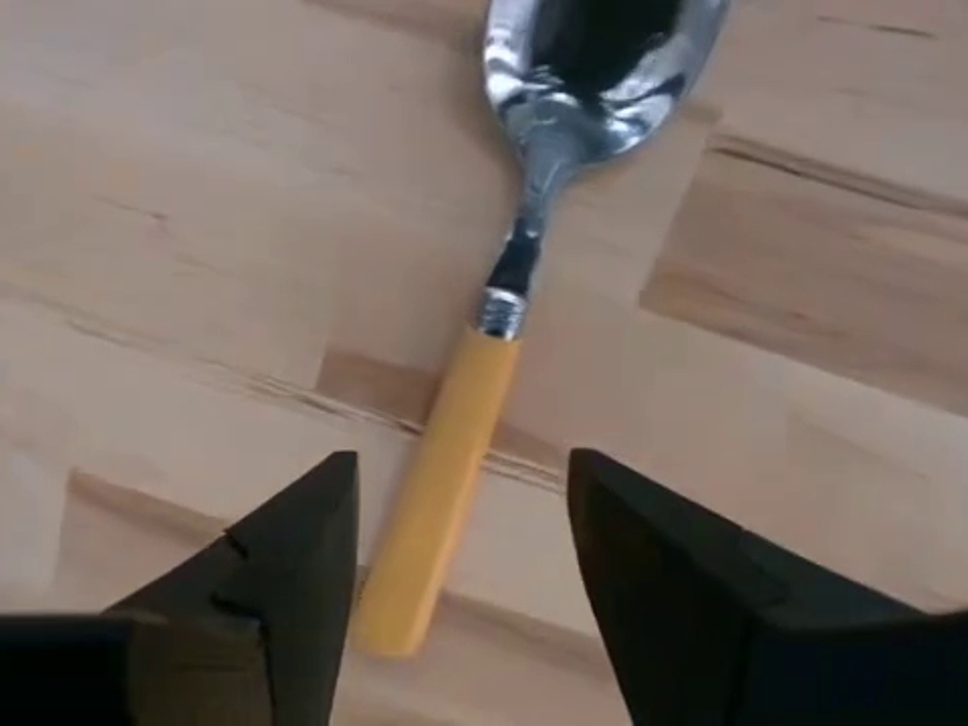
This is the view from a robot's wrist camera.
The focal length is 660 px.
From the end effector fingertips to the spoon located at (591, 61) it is 8.4 centimetres.
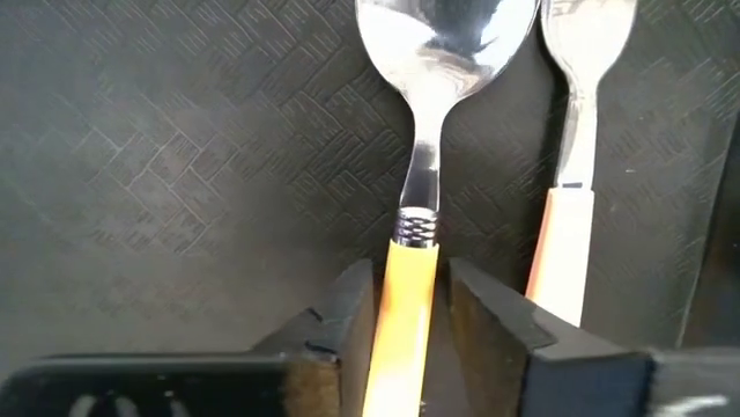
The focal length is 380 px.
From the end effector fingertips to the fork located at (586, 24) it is 7.9 centimetres.
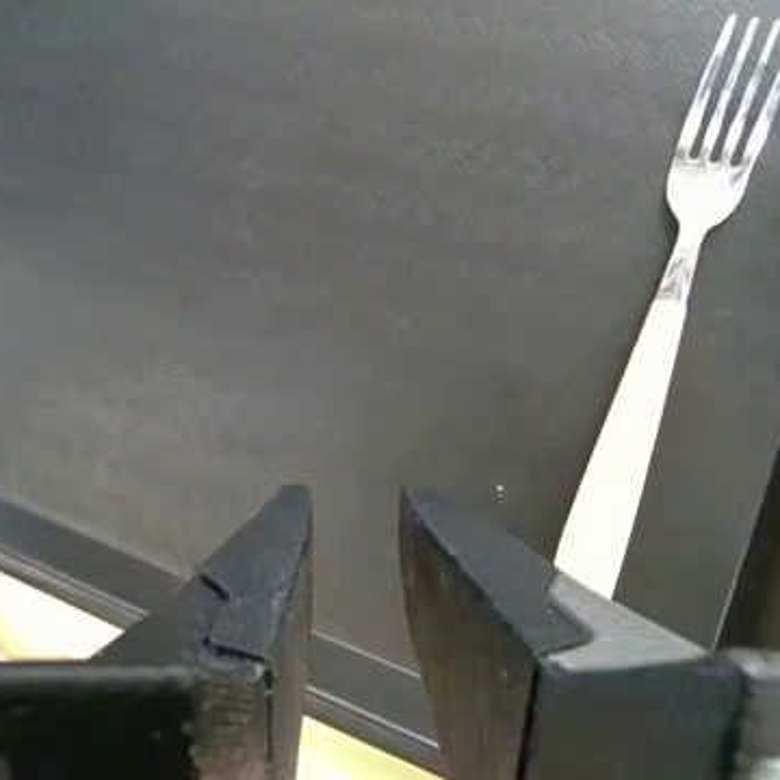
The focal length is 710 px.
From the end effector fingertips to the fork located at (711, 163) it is 20.5 centimetres.
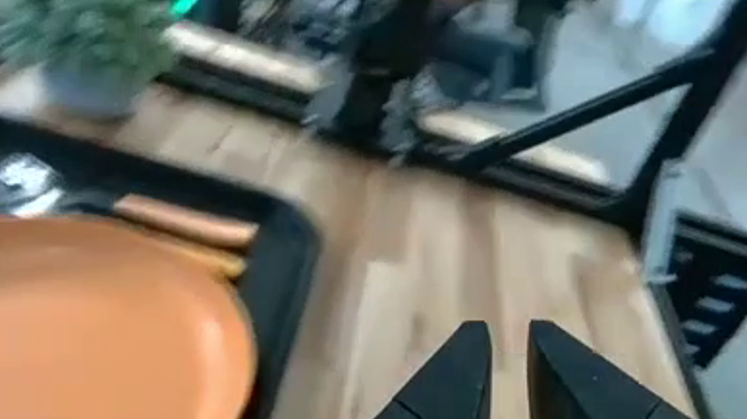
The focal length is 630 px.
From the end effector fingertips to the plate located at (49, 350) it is 39.5 centimetres.
